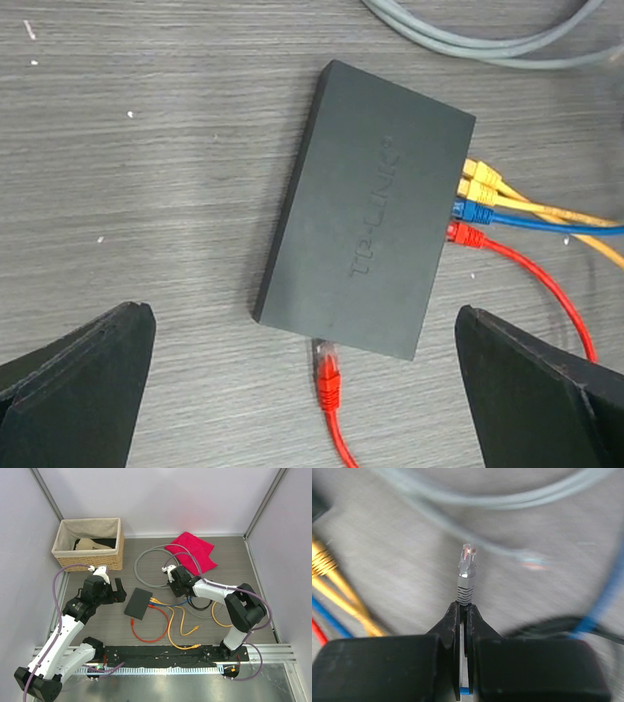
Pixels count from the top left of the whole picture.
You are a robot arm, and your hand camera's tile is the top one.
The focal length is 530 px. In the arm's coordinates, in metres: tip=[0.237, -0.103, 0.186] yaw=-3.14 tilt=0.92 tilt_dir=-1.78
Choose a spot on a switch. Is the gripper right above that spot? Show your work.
Switch: pixel (368, 226)
Where the gripper would land: (229, 283)
Error right in the picture ≈ 0.078 m
Error up in the picture ≈ 0.034 m
Picture right, in the arm's axes = (cos(yaw), sin(yaw)) = (cos(-3.14), sin(-3.14)) = (-1.000, -0.002)
Picture up, in the arm's axes = (-sin(yaw), cos(yaw)) = (0.002, -1.000)
Move = error right * picture right + error up * picture up = 0.078 * (-1.000, -0.002) + 0.034 * (0.002, -1.000) = (-0.078, -0.034) m
Target = tip + move = (0.237, -0.103) + (-0.078, -0.034) = (0.159, -0.137) m
Length of the move = sqrt((-0.078)^2 + (-0.034)^2) = 0.085 m
Lined up (within 0.02 m)? 0.085 >= 0.02, so no
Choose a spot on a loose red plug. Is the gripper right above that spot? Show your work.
Loose red plug: pixel (326, 374)
Where the gripper would land: (229, 283)
Error right in the picture ≈ 0.057 m
Error up in the picture ≈ -0.055 m
Picture right, in the arm's axes = (cos(yaw), sin(yaw)) = (cos(-3.14), sin(-3.14)) = (-1.000, -0.002)
Picture up, in the arm's axes = (-sin(yaw), cos(yaw)) = (0.002, -1.000)
Move = error right * picture right + error up * picture up = 0.057 * (-1.000, -0.002) + (-0.055) * (0.002, -1.000) = (-0.057, 0.055) m
Target = tip + move = (0.237, -0.103) + (-0.057, 0.055) = (0.180, -0.048) m
Length of the move = sqrt((-0.057)^2 + 0.055^2) = 0.079 m
Lined up (within 0.02 m)? 0.079 >= 0.02, so no
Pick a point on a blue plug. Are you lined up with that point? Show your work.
Blue plug: pixel (465, 208)
Where the gripper would land: (229, 283)
Error right in the picture ≈ 0.147 m
Error up in the picture ≈ 0.047 m
Picture right, in the arm's axes = (cos(yaw), sin(yaw)) = (cos(-3.14), sin(-3.14)) = (-1.000, -0.002)
Picture up, in the arm's axes = (-sin(yaw), cos(yaw)) = (0.002, -1.000)
Move = error right * picture right + error up * picture up = 0.147 * (-1.000, -0.002) + 0.047 * (0.002, -1.000) = (-0.147, -0.047) m
Target = tip + move = (0.237, -0.103) + (-0.147, -0.047) = (0.090, -0.150) m
Length of the move = sqrt((-0.147)^2 + (-0.047)^2) = 0.154 m
Lined up (within 0.02 m)? 0.154 >= 0.02, so no
